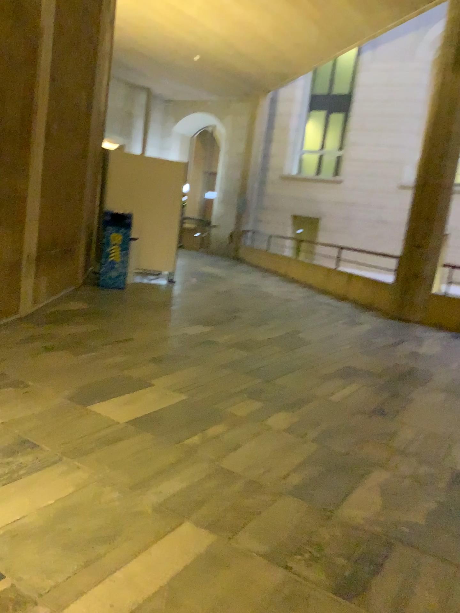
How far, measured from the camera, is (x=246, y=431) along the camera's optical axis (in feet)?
9.14

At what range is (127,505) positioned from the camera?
1932 millimetres

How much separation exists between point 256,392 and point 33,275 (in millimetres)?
2428

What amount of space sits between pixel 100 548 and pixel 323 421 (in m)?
1.71

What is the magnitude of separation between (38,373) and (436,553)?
2417 millimetres

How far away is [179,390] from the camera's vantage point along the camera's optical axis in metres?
3.29

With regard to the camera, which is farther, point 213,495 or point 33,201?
point 33,201

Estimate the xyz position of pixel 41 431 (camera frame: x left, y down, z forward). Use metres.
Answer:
(0.91, 0.63, 2.45)

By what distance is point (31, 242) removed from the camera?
440 cm

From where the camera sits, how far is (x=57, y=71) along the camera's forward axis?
15.1 feet

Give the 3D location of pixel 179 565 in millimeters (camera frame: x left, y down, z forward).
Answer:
(160, 859, 1643)

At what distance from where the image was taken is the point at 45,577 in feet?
4.97

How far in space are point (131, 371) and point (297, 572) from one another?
2.07 meters

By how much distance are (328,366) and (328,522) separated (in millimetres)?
2438

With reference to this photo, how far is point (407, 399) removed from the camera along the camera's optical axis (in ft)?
12.2

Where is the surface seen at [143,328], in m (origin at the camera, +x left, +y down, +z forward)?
(0.79, 0.26, 4.71)

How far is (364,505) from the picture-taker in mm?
2160

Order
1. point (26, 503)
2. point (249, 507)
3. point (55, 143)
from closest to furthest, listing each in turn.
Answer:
point (26, 503) → point (249, 507) → point (55, 143)

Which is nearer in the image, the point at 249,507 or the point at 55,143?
the point at 249,507

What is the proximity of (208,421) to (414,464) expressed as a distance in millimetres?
1115

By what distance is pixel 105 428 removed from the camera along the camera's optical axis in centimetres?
257

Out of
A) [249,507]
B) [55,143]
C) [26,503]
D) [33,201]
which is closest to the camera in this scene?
[26,503]
